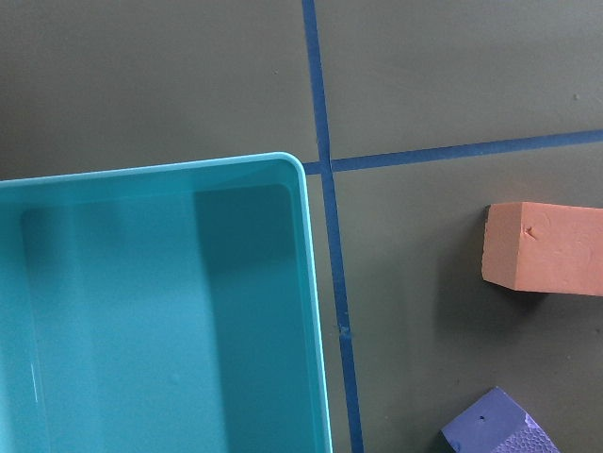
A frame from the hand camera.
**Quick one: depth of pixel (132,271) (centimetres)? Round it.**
36 centimetres.

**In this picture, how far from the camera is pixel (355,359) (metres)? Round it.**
Pixel (355,359) sits about 0.36 metres away.

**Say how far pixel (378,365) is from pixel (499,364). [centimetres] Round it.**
~10 centimetres

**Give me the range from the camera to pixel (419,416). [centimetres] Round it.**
Its depth is about 37 centimetres.

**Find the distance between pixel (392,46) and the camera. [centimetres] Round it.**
I'd estimate 35 centimetres.

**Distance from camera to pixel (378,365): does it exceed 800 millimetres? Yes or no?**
No.

